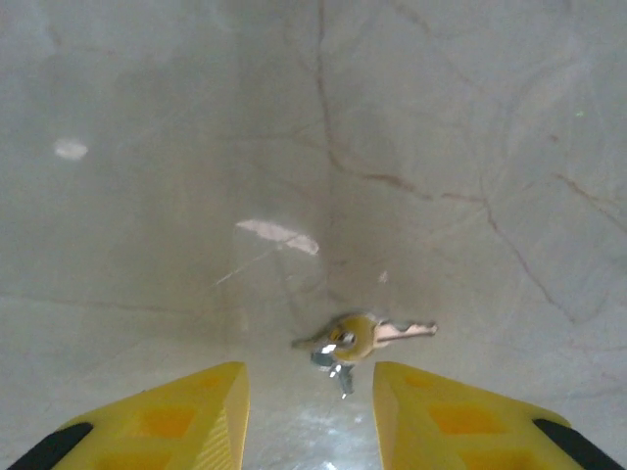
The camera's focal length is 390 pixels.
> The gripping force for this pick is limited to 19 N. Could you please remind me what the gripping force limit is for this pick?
19 N.
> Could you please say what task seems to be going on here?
Picking up keys from the floor.
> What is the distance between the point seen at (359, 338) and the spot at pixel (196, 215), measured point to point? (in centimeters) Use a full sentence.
Between the point seen at (359, 338) and the spot at pixel (196, 215), the distance is 5.5 cm.
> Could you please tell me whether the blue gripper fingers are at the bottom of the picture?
They're there, but yellow, not blue.
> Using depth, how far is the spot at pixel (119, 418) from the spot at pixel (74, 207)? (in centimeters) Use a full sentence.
A straight line from the spot at pixel (119, 418) to the spot at pixel (74, 207) would be 3.9 cm long.
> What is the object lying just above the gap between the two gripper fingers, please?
It is a small bunch of keys.
